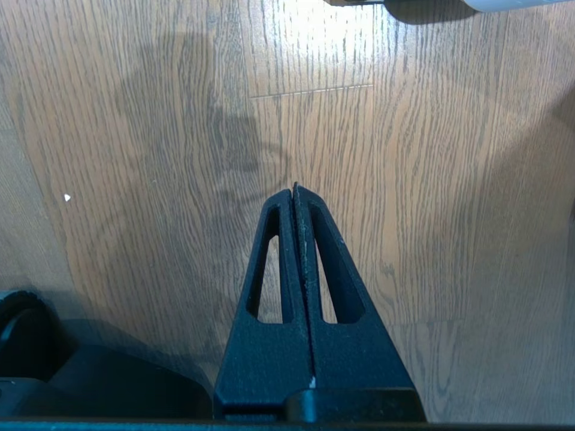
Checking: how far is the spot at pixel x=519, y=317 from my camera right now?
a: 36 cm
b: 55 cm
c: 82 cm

b

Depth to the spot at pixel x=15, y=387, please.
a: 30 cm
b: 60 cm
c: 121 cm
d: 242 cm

a

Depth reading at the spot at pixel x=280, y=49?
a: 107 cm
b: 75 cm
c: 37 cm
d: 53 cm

c

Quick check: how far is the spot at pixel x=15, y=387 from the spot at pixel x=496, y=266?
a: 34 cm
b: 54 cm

b

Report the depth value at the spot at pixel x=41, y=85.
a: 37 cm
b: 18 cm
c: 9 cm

a

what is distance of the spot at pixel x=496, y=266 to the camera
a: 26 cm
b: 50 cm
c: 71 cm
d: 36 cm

b

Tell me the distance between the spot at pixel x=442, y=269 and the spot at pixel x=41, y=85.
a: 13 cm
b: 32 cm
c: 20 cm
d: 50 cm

d

